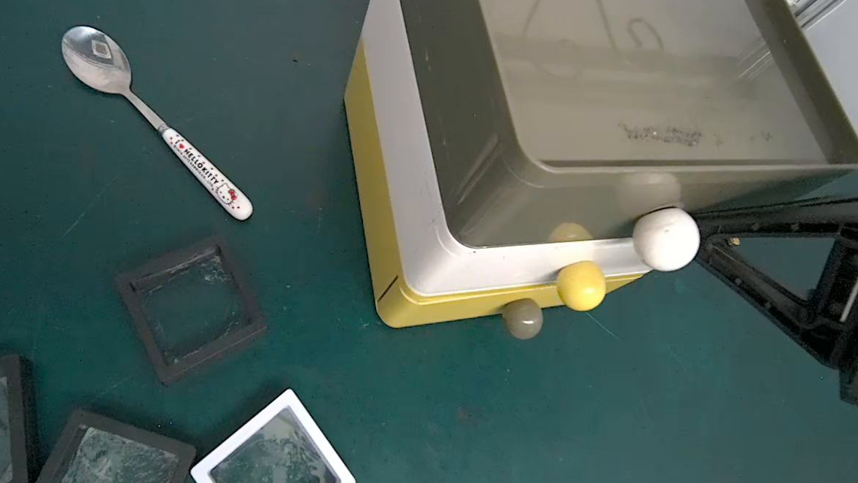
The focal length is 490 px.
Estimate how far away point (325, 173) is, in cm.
38.3
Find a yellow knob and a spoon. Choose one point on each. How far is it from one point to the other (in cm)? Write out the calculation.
Yellow knob: at (579, 279), depth: about 28.2 cm
Spoon: at (93, 54), depth: about 34.2 cm
Gap in the image plane: about 35.0 cm
Depth gap = 34.2 - 28.2 = 6.0 cm
Straight-line distance = sqrt(gap in the image plane^2 + depth gap^2) = sqrt(35.0^2 + 6.0^2) = 35.5 cm
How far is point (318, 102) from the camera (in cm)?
40.3
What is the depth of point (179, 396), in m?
0.30
